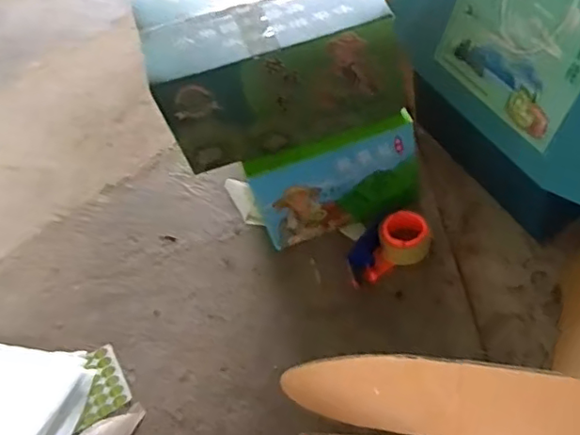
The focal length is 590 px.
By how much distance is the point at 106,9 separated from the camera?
5.163 feet

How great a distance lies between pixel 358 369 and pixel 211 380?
64.4 cm

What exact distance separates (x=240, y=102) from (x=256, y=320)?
0.335 metres

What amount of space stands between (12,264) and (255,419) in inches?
22.34

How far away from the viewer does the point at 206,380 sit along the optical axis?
0.916 m

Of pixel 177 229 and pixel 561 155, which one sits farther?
pixel 177 229

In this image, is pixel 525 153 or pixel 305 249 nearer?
pixel 525 153

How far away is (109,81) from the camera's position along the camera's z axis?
1.361 meters

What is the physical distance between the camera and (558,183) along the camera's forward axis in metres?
0.834

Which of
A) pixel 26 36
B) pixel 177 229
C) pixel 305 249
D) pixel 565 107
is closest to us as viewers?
pixel 565 107

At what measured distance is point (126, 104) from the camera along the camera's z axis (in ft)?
4.345

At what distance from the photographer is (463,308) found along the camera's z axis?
35.21 inches

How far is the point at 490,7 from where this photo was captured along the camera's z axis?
91.5 centimetres

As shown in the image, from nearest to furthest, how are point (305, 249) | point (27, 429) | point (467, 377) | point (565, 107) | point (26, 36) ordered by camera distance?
point (467, 377) → point (565, 107) → point (27, 429) → point (305, 249) → point (26, 36)

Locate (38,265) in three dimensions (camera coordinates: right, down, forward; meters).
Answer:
(-0.437, 0.091, 1.149)

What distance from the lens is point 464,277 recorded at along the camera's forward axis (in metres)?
0.926

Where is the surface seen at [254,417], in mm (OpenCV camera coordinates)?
(-50, 293, 862)

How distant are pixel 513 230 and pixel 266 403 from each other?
19.43 inches

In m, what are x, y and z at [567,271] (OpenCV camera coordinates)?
(0.441, 0.084, 0.880)

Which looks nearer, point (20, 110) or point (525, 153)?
point (525, 153)

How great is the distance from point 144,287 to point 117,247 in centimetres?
11.0

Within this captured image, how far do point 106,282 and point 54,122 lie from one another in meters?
0.439

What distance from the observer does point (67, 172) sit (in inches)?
50.41
